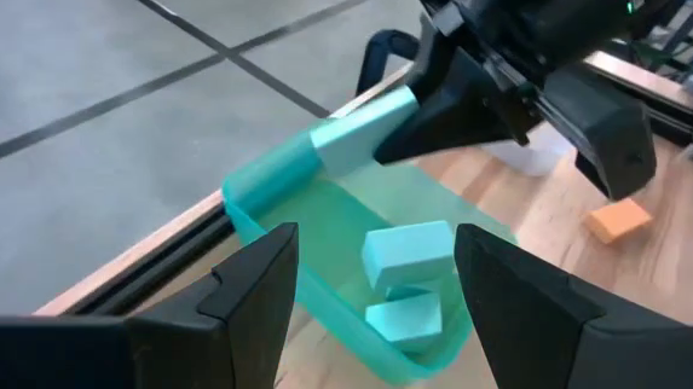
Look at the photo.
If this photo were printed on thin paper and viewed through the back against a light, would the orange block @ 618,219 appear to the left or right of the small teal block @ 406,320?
left
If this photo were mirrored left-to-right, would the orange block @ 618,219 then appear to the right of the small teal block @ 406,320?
no
